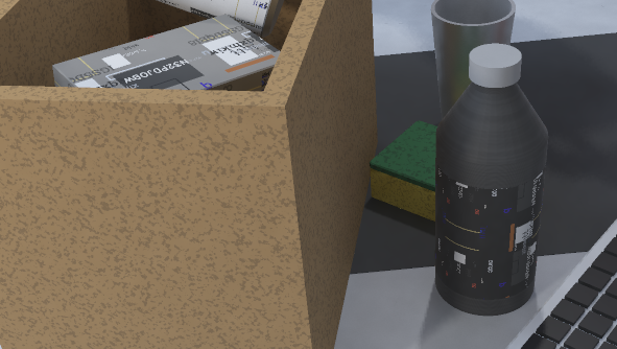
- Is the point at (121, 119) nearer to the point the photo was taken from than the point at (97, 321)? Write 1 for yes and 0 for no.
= 1
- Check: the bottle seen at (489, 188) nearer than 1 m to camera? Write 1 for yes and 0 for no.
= 1
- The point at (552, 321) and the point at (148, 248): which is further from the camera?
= point at (552, 321)
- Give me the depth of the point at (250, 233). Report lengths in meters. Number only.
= 0.462
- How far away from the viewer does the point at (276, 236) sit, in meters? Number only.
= 0.460
